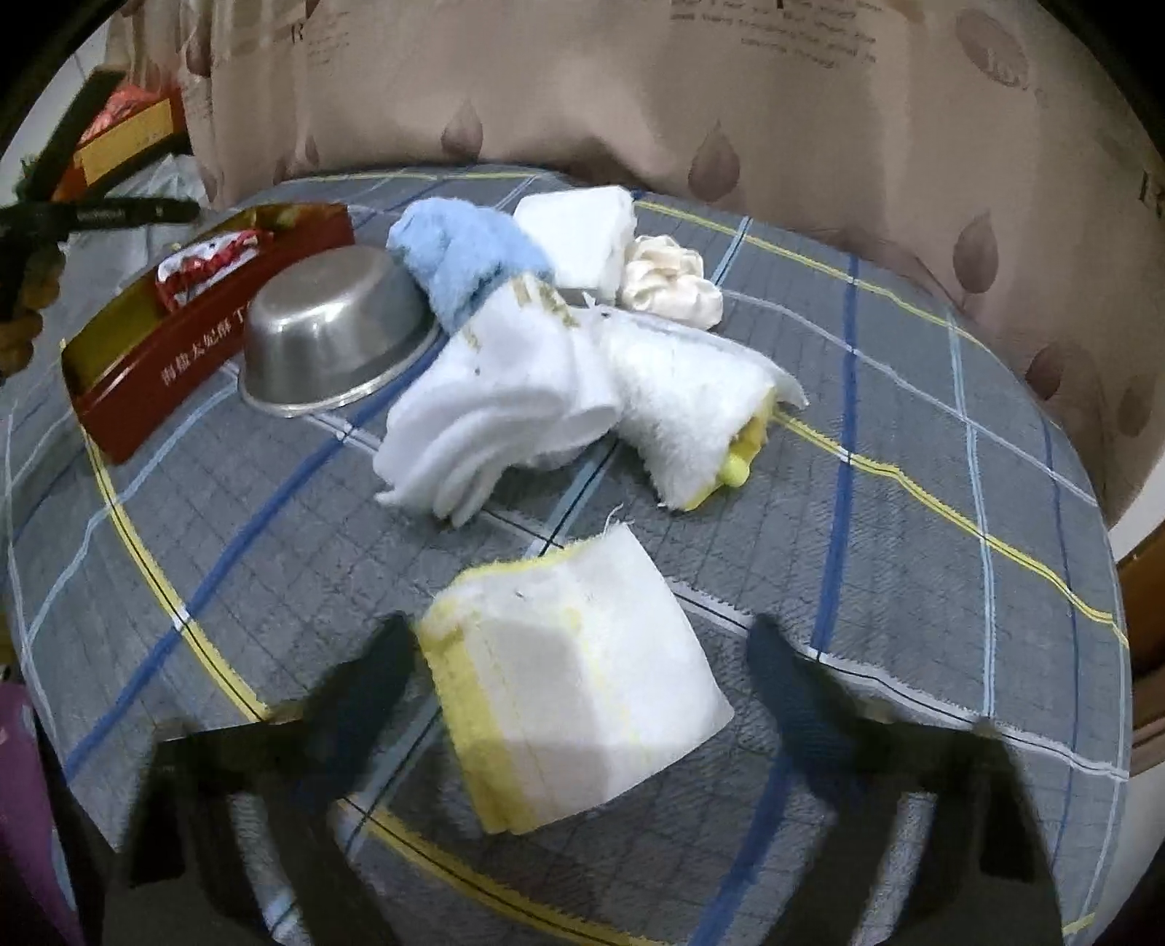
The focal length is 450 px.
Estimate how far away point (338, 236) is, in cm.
24.4
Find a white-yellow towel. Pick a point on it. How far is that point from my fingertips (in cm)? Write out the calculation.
Where the fingertips would meet: at (584, 617), depth ≈ 12.9 cm
White-yellow towel: at (699, 407), depth ≈ 13.6 cm
Ahead = object depth - fingertip depth = 13.6 - 12.9 = 0.7 cm
Right of the fingertips ≈ 3.6 cm
Down from the fingertips ≈ -6.4 cm
Straight-line distance = √(ahead² + right² + down²) = √(0.7² + 3.6² + (-6.4)²) = 7.4 cm
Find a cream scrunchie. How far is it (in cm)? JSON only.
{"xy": [671, 282], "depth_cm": 22.1}
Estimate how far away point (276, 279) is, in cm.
18.9
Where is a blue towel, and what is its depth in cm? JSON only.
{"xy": [465, 255], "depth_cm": 18.9}
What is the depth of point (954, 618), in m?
0.142
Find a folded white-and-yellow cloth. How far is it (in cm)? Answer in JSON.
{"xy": [574, 683], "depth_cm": 9.9}
